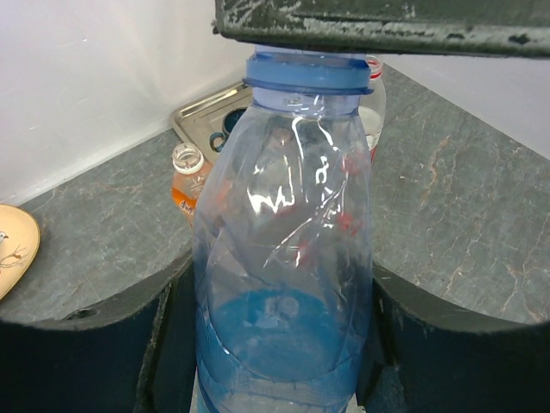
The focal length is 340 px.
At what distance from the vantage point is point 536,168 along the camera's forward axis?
581 mm

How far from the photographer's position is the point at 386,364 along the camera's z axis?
3.38 inches

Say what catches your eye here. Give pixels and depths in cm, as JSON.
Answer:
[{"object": "blue-tinted bottle", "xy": [283, 224], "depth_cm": 8.6}]

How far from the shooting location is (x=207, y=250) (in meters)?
0.097

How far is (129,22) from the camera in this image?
546mm

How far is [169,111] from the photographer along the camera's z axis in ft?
2.288

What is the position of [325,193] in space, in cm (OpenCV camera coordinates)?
(1.3, -0.3, 8.7)

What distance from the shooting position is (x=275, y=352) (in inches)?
3.45

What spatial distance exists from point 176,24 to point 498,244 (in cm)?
64.4

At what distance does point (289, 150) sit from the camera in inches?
3.38

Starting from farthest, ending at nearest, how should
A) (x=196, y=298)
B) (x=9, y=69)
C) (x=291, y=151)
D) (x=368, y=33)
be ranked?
1. (x=9, y=69)
2. (x=196, y=298)
3. (x=291, y=151)
4. (x=368, y=33)

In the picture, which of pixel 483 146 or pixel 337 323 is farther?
pixel 483 146

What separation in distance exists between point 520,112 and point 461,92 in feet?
0.382

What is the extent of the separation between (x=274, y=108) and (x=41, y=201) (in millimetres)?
654

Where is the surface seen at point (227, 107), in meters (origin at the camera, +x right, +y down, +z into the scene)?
(-0.100, -0.208, 0.712)

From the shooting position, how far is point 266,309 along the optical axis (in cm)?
8.7

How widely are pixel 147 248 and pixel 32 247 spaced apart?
17.4 cm

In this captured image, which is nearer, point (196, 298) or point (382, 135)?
point (196, 298)
